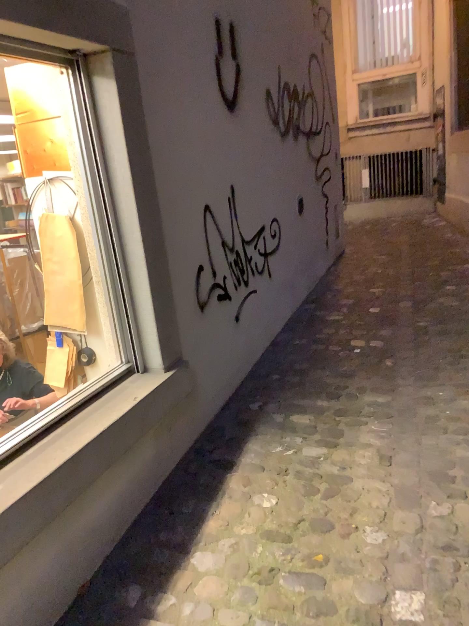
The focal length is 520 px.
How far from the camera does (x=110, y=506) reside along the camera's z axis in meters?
1.72

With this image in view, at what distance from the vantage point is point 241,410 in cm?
244

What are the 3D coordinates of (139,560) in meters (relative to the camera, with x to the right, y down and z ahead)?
(-0.30, 0.81, 1.66)

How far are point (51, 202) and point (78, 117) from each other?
0.36 m

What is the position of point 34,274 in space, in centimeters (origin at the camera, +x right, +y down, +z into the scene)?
(-62, -10, 161)

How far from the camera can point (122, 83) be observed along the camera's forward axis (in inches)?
70.0

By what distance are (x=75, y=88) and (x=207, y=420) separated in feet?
4.85

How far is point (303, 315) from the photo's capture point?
11.6 feet

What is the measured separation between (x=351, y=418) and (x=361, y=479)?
41cm

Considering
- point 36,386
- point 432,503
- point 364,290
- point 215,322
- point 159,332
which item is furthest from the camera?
point 364,290

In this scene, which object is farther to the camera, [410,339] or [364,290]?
[364,290]

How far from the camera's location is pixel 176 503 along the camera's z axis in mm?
1882

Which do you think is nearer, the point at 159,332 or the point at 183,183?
the point at 159,332

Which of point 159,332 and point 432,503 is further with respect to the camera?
point 159,332

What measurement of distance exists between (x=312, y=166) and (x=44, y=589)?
3.52 meters

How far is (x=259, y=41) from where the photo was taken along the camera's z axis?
3.05 meters

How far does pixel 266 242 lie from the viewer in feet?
10.4

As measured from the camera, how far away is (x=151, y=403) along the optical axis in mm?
1873

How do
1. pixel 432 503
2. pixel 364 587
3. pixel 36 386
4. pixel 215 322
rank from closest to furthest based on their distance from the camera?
pixel 364 587
pixel 36 386
pixel 432 503
pixel 215 322

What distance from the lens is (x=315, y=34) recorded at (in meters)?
4.34

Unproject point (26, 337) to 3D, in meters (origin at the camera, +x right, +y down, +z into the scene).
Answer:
(-0.63, 0.10, 1.58)

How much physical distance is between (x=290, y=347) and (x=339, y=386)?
1.79 feet

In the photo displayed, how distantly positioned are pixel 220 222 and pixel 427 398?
1277 millimetres
